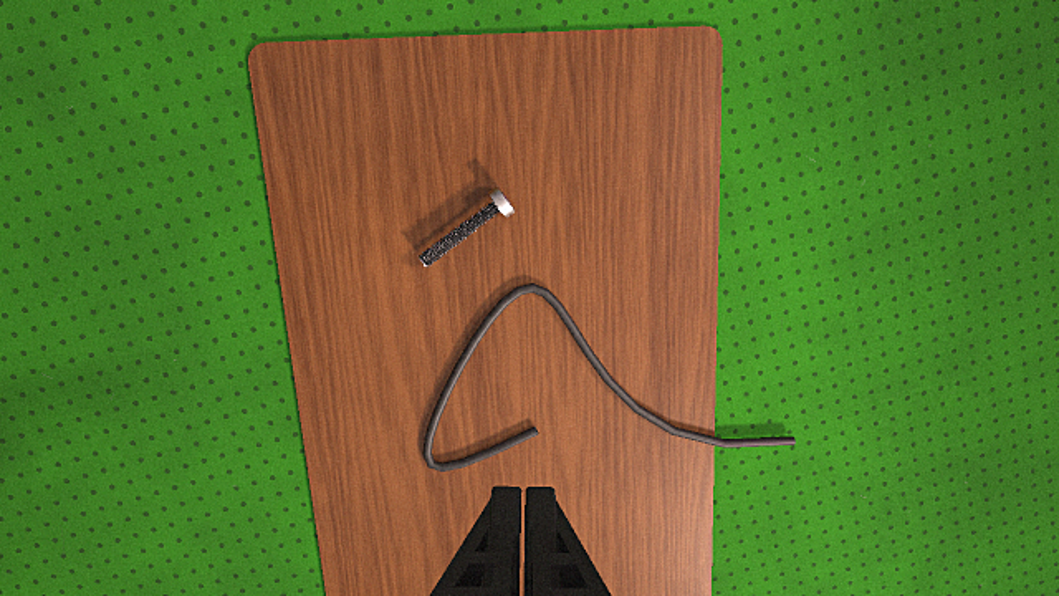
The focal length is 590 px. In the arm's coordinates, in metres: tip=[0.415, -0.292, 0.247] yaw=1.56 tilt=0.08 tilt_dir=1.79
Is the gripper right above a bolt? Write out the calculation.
Bolt: pixel (469, 227)
Where the gripper would land: (502, 328)
Error right in the image ≈ -0.017 m
Error up in the image ≈ 0.053 m
Image right, in the arm's axes = (cos(yaw), sin(yaw)) = (cos(1.56), sin(1.56)) = (0.011, 1.000)
Image up, in the arm's axes = (-sin(yaw), cos(yaw)) = (-1.000, 0.011)
Move = error right * image right + error up * image up = -0.017 * (0.011, 1.000) + 0.053 * (-1.000, 0.011) = (-0.053, -0.016) m
Target = tip + move = (0.415, -0.292) + (-0.053, -0.016) = (0.362, -0.308) m
Length of the move = sqrt((-0.053)^2 + (-0.016)^2) = 0.055 m
Lined up (within 0.02 m)? 0.055 >= 0.02, so no
